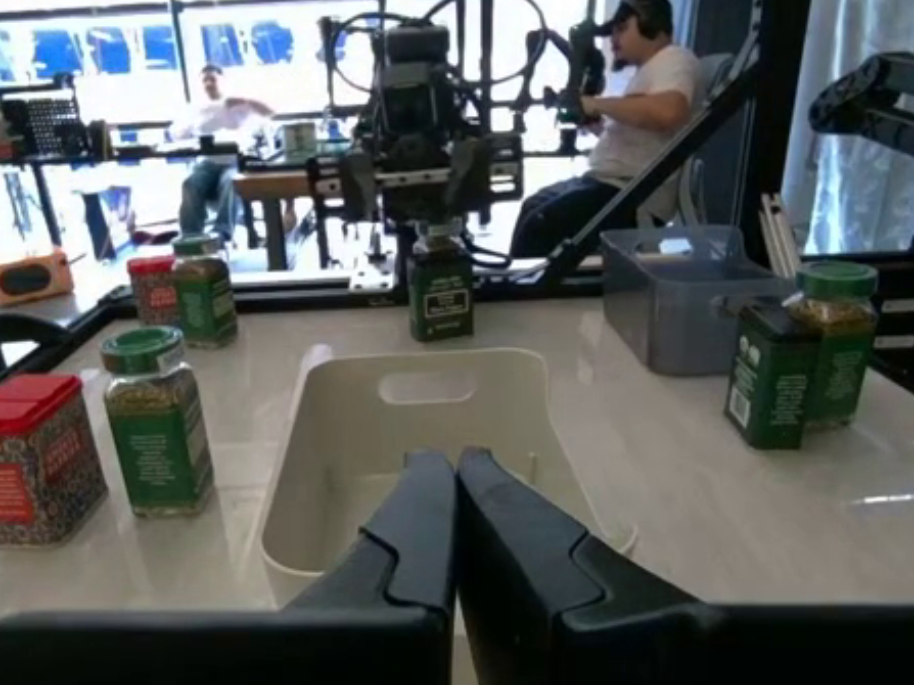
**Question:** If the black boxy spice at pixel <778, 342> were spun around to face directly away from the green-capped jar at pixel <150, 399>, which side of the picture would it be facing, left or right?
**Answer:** right

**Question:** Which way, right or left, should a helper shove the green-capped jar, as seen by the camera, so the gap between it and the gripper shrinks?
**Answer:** right

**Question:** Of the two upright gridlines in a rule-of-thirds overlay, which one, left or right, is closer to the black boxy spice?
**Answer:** right

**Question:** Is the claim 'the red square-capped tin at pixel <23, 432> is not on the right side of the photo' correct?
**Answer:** yes

